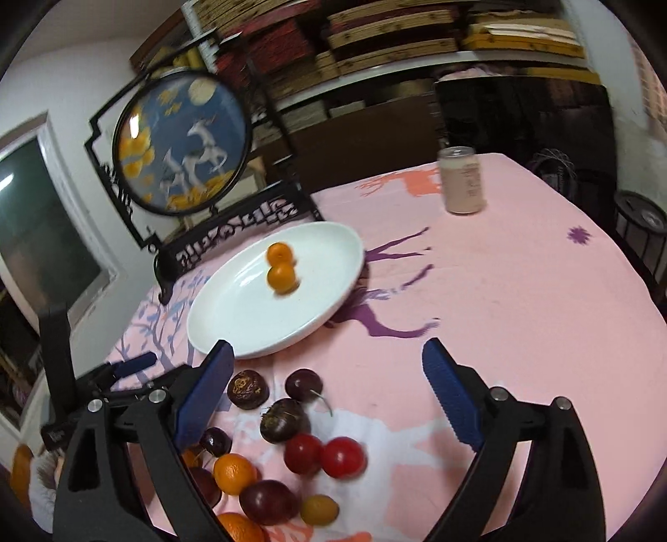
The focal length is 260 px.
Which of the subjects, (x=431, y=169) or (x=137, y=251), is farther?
(x=137, y=251)

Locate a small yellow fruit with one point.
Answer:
(319, 510)

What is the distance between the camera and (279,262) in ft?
1.181

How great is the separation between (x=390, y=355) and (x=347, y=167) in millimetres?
1048

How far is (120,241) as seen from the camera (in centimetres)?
103.9

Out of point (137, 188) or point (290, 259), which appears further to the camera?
point (137, 188)

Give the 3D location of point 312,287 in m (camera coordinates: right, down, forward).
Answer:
(-0.022, 0.018, 0.319)

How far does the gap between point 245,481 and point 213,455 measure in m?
0.065

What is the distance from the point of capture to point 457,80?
0.679 meters

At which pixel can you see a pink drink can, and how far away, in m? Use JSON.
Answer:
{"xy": [463, 180], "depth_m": 0.299}

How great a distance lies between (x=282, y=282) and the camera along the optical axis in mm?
311

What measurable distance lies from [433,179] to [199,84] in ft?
1.639

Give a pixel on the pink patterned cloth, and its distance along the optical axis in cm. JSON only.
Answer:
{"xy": [521, 292], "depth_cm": 19.5}

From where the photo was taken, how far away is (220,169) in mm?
442

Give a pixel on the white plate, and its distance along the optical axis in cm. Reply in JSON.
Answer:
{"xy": [234, 325], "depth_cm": 31.4}

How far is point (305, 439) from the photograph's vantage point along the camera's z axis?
0.153 meters

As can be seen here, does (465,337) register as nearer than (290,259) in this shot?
Yes

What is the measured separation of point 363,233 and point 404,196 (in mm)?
126

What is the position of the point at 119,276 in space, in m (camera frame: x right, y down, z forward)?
(-1.126, 0.023, 1.035)

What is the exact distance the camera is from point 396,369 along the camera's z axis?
198 millimetres

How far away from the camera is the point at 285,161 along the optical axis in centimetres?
45.9
